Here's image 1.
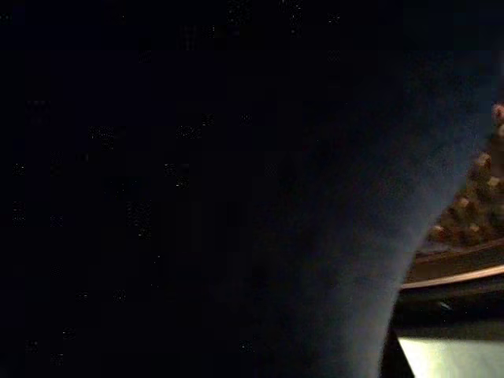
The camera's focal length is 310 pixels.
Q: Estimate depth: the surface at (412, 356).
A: Approx. 9.5 inches.
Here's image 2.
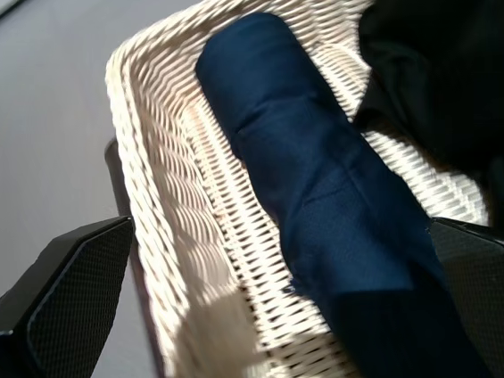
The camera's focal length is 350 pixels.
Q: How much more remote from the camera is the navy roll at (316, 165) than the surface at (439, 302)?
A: Approx. 1.3 inches.
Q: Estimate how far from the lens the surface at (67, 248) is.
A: Approx. 3.1 inches.
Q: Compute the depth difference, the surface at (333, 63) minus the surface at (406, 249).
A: Approx. 5.4 inches.
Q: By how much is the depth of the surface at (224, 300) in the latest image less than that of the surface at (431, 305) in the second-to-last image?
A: 3.0 inches.
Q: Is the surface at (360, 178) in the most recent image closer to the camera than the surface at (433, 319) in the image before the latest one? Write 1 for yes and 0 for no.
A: 1
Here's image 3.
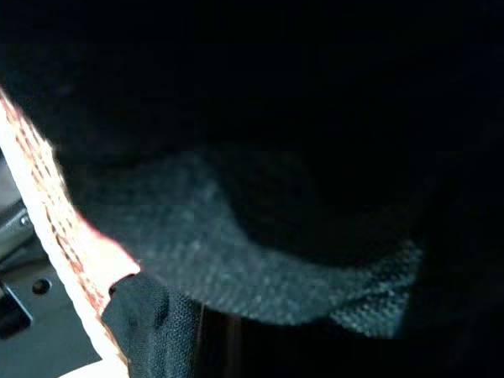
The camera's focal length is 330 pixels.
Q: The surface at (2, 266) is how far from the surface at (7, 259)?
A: Approx. 0.2 inches.
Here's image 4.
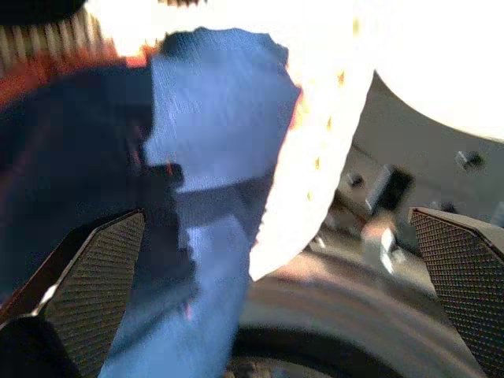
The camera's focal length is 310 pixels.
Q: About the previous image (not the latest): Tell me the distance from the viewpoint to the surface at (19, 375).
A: Approx. 7.7 inches.
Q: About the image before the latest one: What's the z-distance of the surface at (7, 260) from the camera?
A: Approx. 8.1 inches.
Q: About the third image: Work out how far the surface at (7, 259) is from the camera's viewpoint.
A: Approx. 8.1 inches.
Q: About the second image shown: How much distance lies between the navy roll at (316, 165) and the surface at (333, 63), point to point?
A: Approx. 5.8 inches.
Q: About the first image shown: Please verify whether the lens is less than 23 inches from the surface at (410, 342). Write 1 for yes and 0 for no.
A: 1
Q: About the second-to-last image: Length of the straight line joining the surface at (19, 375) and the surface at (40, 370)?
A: Approx. 0.5 inches.
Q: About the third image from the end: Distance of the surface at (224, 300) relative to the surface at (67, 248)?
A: Approx. 4.4 inches.
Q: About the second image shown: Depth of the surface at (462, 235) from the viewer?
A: Approx. 3.6 inches.
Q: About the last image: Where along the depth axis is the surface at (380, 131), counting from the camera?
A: Approx. 7.1 inches.
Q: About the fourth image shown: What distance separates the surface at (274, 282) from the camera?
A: Approx. 7.8 inches.
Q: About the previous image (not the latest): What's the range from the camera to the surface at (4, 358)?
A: Approx. 7.7 inches.
